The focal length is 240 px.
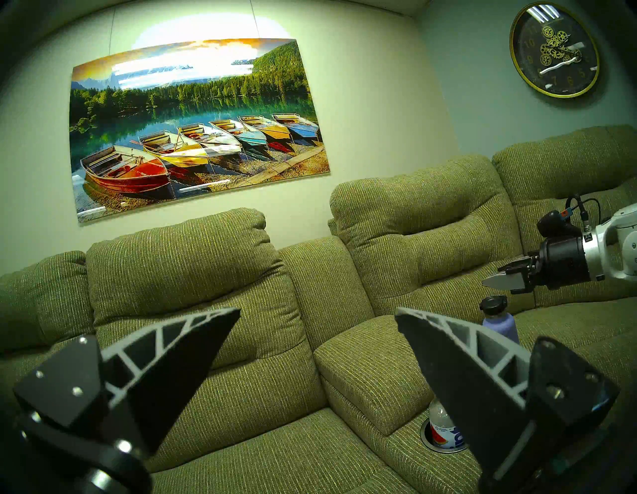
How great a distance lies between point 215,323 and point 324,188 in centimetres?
122.8

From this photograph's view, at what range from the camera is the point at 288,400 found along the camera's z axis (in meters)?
0.616

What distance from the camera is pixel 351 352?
610mm

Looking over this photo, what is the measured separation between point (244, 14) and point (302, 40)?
0.361 metres

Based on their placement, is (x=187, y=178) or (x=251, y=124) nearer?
(x=187, y=178)

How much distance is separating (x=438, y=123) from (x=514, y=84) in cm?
55.9

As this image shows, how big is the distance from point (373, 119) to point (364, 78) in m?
0.278

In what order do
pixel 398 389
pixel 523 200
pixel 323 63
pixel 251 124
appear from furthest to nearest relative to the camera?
pixel 323 63
pixel 251 124
pixel 523 200
pixel 398 389

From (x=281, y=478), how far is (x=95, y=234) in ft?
3.628

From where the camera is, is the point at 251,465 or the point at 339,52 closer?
the point at 251,465

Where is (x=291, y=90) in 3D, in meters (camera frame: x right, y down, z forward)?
(-0.131, -0.815, 1.209)

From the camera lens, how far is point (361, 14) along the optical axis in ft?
4.665

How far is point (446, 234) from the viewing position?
2.928ft

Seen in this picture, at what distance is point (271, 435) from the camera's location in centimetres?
56.2

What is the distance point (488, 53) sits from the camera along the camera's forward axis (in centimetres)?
123.8

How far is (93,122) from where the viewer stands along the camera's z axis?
2.805 ft

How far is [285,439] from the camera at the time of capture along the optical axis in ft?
1.748

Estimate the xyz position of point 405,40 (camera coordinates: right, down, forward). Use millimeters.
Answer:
(663, -1526, 1554)

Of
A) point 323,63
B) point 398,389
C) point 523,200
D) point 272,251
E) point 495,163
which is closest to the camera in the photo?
point 398,389

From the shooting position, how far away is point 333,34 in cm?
131.9

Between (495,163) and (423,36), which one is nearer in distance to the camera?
(495,163)

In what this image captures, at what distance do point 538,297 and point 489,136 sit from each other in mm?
1152

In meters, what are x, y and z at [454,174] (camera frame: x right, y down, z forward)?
(0.557, -0.289, 0.929)
